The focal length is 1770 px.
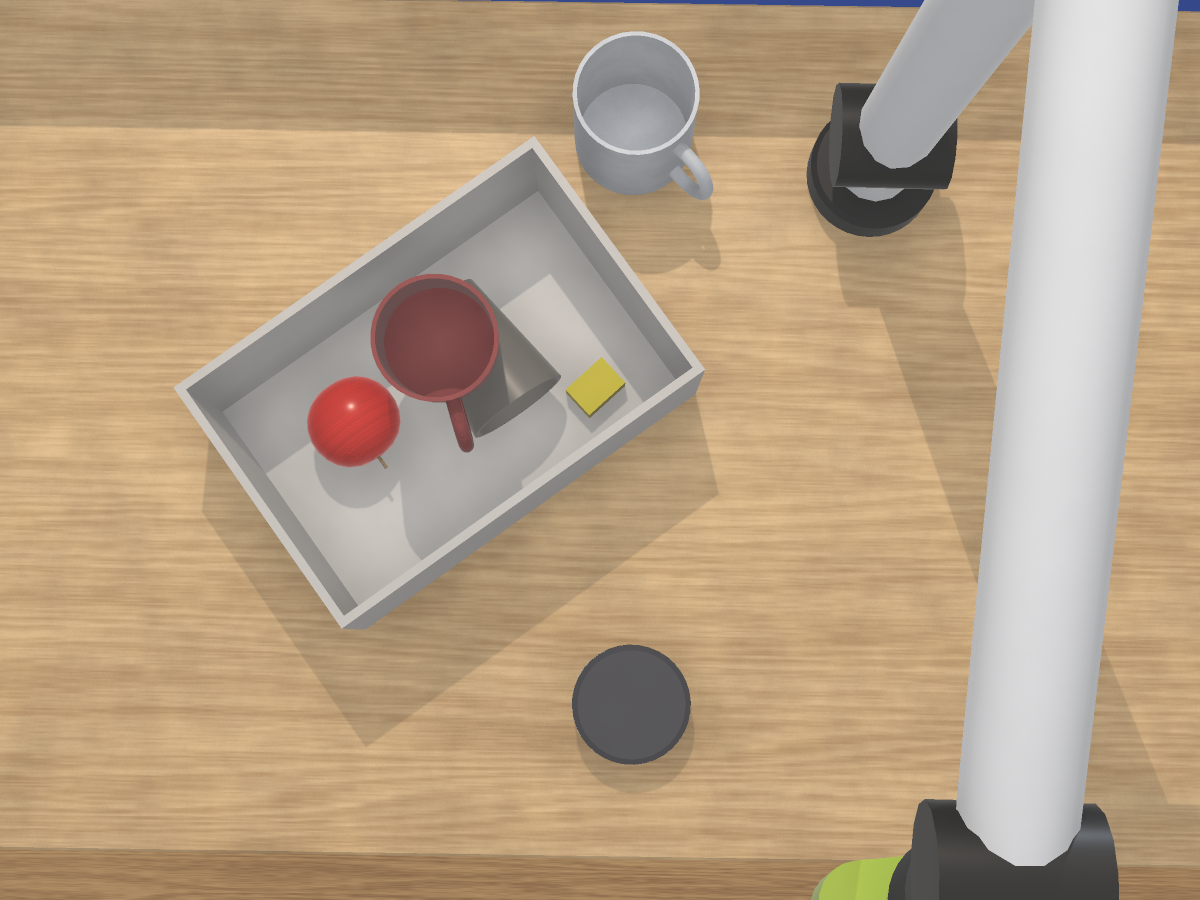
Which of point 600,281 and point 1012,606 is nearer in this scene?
point 1012,606

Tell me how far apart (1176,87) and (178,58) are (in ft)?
2.49

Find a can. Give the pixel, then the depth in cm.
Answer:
(631, 704), 126.2 cm

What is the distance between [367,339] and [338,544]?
0.506 feet

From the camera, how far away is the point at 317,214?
1336 millimetres

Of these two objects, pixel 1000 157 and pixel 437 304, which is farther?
pixel 1000 157

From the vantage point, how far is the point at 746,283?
1.33m

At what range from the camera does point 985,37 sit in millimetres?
907

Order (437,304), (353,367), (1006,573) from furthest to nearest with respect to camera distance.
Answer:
(353,367) > (437,304) > (1006,573)

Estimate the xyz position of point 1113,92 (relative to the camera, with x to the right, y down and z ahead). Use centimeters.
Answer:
(19.8, -13.8, 68.2)

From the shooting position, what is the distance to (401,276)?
1301 mm

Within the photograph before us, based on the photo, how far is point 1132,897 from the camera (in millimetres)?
2207

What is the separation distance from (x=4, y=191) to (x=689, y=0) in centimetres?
76.4

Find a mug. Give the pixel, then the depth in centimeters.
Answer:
(436, 343), 124.0 centimeters

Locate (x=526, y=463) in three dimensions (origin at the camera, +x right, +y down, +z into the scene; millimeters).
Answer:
(-54, 10, 1313)

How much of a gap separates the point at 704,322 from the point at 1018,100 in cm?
29.4

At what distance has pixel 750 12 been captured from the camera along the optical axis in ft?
4.44

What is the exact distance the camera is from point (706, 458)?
1.32 metres

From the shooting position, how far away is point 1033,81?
0.70 m
